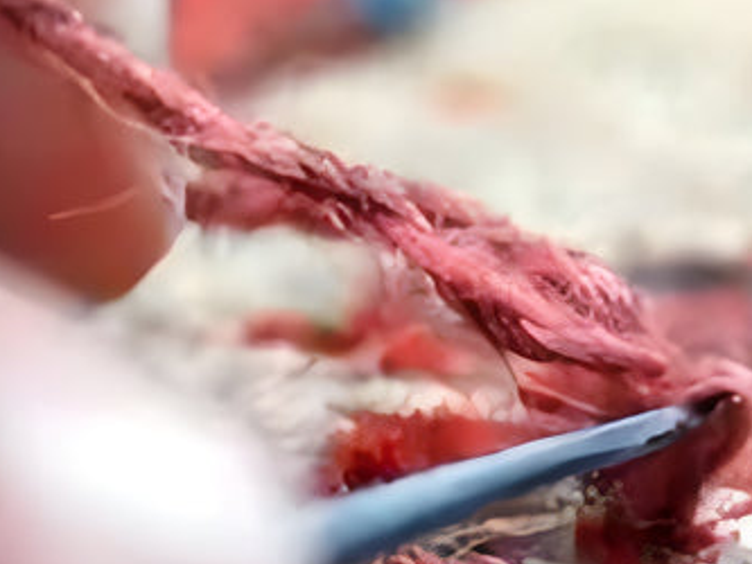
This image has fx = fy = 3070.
Input: How far away does the metal tool at pixel (484, 483) sit from the point where this was shot?
A: 13.0 cm
B: 19.4 cm
C: 28.7 cm
D: 8.8 cm
Output: A
Input: Where along the depth axis is the surface at (240, 531), counting from the camera?
A: 34.7 cm
B: 24.2 cm
C: 16.8 cm
D: 11.7 cm
Output: D
Input: How far is the surface at (102, 486) from where the picture was taken?
A: 11.7 cm
B: 6.1 cm
Output: A
Input: Range to the surface at (168, 535)?
A: 11.7 cm
B: 5.4 cm
Output: A
Input: Does the surface at (660, 251) fall at a range of less than 40 cm from the camera?
A: Yes
B: No
Output: A
